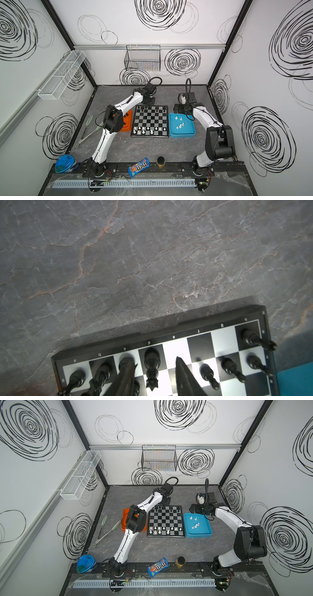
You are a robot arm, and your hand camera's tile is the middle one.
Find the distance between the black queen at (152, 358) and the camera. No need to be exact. 13 cm or so.
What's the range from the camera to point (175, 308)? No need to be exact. I'd estimate 15 cm.
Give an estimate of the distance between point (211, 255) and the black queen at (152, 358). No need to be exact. ~15 cm
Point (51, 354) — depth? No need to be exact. Close to 15 cm.
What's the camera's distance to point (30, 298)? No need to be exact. Roughly 15 cm from the viewpoint.
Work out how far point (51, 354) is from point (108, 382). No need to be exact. Somewhere around 9 cm.
